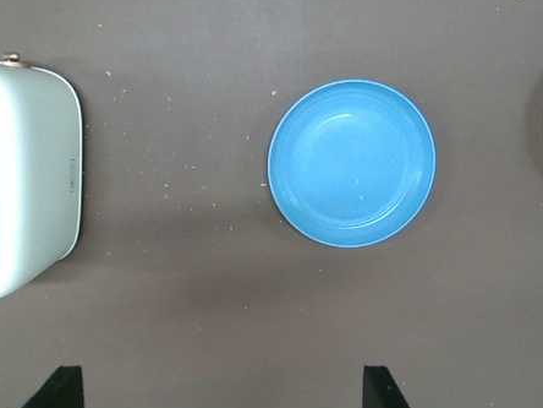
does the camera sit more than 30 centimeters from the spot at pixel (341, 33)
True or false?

true

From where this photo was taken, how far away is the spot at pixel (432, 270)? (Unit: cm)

around 61.8 centimeters

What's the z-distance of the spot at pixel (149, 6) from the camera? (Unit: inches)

around 21.2 inches

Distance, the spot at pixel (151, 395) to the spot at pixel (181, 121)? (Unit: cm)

around 36.7 centimeters

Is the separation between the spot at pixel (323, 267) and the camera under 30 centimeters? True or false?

false

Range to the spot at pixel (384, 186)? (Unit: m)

around 0.584 meters

